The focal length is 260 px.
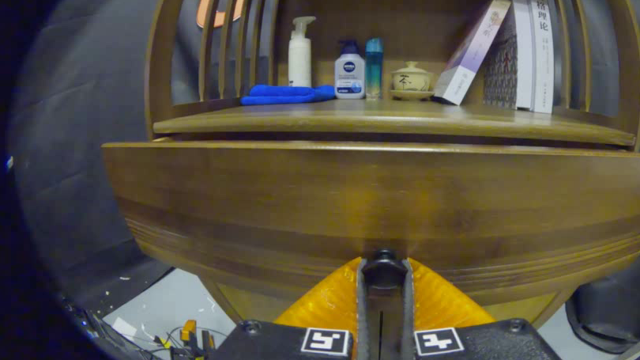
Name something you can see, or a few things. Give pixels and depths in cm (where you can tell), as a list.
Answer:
- small white bottle (350,72): 44.9 cm
- countertop (385,120)
- floor (159,306)
- white pump bottle (300,53): 42.2 cm
- folded blue cloth (287,94): 39.5 cm
- lidded ceramic cup (412,81): 38.7 cm

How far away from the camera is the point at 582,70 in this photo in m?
0.158

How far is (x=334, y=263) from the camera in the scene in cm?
15.5

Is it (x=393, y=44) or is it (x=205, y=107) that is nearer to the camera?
(x=205, y=107)

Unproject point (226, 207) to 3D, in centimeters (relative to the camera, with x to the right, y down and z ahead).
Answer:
(-6.4, 2.2, 16.2)

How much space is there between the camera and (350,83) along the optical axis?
18.07 inches

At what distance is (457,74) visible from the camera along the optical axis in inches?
11.82

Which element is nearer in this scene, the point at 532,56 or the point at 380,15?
the point at 532,56

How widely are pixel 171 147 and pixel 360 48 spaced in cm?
44.9

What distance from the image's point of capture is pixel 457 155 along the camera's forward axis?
10.6 cm

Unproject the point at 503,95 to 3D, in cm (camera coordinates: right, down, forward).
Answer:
(30.0, -16.2, 32.0)

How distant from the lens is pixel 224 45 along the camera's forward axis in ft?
1.101

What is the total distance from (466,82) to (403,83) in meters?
0.123

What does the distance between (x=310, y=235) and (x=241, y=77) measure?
1.235ft

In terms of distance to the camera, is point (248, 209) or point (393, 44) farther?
point (393, 44)

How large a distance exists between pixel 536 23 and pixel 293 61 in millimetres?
438

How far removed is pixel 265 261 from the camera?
0.174m

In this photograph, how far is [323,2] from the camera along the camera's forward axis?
427 mm
